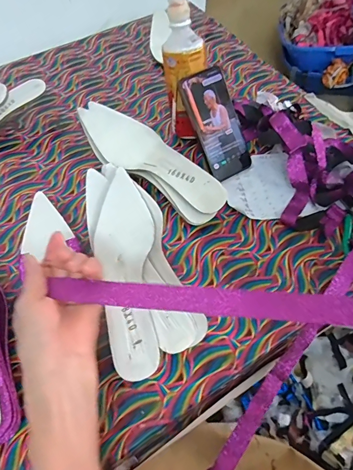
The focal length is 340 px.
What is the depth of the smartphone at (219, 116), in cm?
53.5
